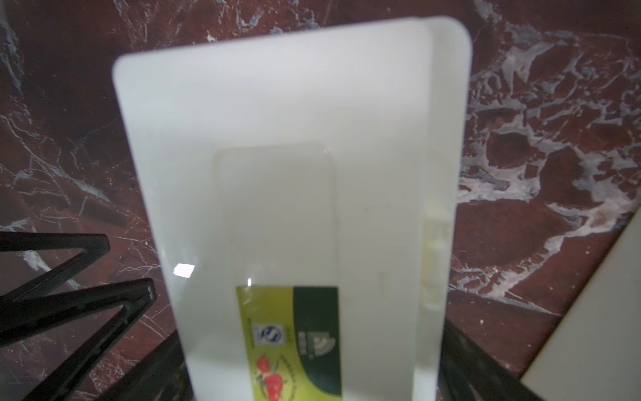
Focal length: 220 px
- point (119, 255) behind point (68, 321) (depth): 106 millimeters
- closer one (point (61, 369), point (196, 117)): point (196, 117)
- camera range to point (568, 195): 136 millimeters
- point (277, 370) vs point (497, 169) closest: point (277, 370)
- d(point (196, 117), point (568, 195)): 200 millimeters
